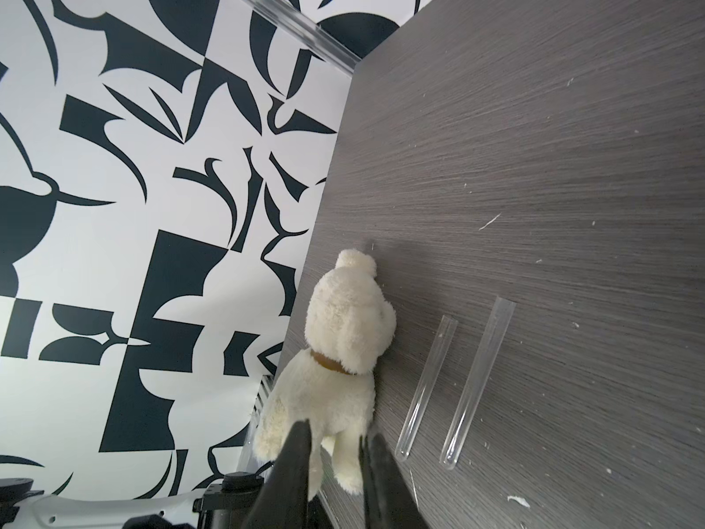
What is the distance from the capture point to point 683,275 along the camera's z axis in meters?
0.179

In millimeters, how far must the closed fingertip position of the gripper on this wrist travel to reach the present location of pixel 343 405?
255

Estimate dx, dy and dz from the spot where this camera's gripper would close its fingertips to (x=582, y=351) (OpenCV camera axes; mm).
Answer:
(162, 5, 116)

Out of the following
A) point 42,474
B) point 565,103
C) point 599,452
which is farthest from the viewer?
point 42,474

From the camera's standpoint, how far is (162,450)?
61.1cm

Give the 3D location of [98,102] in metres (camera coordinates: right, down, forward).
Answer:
(-0.434, -0.259, 0.496)

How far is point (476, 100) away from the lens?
35.3cm

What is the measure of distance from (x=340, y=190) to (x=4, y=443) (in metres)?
0.719

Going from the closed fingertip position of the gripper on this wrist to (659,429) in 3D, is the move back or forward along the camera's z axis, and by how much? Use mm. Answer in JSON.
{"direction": "forward", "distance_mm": 78}

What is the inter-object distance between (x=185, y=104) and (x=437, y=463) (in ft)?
2.209

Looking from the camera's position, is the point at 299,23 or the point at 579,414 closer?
the point at 579,414

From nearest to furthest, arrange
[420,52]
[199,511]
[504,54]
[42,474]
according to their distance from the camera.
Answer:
[504,54]
[199,511]
[420,52]
[42,474]

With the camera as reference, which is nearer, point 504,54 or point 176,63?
point 504,54

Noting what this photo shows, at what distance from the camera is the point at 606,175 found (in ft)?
0.735

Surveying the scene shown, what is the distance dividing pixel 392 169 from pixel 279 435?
14.94 inches

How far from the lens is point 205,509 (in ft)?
1.153

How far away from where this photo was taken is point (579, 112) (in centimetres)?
25.2

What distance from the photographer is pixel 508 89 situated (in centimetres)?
31.7

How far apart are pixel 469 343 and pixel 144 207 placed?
0.591m

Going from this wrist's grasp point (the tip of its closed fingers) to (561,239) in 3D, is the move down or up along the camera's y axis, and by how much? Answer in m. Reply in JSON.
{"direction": "up", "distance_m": 0.070}

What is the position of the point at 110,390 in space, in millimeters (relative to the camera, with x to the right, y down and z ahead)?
(-464, 224, 551)

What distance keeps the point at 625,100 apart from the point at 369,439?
0.291 meters

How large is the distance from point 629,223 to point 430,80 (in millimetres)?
334

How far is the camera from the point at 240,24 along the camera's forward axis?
0.594 m

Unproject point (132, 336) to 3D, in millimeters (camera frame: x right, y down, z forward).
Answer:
(-426, 130, 560)

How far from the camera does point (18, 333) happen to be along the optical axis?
47.6 cm
